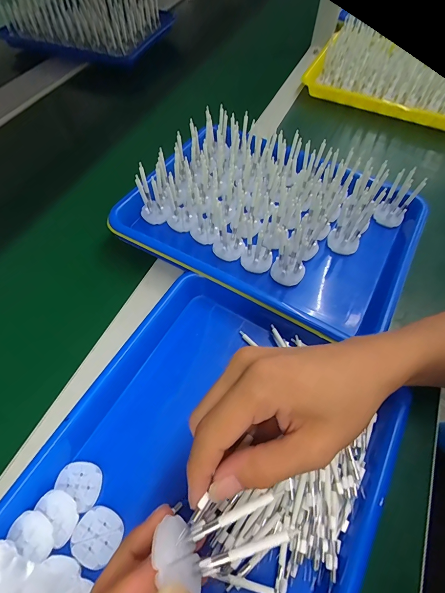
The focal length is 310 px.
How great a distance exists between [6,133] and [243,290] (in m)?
0.572

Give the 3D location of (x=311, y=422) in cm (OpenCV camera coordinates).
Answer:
(4.7, 6.6, 16.5)

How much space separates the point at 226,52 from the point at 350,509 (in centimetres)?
136.5

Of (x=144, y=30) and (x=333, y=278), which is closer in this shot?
(x=333, y=278)

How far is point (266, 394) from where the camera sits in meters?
0.159

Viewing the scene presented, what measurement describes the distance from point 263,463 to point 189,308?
198 millimetres

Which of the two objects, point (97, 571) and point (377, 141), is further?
point (377, 141)

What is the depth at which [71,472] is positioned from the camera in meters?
0.260

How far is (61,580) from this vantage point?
0.697ft

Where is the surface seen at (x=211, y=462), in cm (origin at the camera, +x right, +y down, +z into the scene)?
(-0.6, 8.6, 16.2)

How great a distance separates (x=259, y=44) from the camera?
94.8 cm

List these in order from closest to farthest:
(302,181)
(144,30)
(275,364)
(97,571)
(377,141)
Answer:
(275,364), (97,571), (302,181), (377,141), (144,30)

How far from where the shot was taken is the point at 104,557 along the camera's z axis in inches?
9.15

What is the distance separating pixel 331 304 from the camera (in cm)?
34.3

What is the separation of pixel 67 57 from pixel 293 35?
1.778 ft

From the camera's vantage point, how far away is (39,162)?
62.4cm

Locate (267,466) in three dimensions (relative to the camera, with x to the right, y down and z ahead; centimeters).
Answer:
(2.4, 8.9, 16.4)

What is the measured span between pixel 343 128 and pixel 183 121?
0.999 feet

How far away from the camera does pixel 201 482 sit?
0.165m

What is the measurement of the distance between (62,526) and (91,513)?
0.020 m

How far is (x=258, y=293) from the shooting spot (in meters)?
0.317

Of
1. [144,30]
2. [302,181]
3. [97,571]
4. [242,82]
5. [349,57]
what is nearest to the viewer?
[97,571]
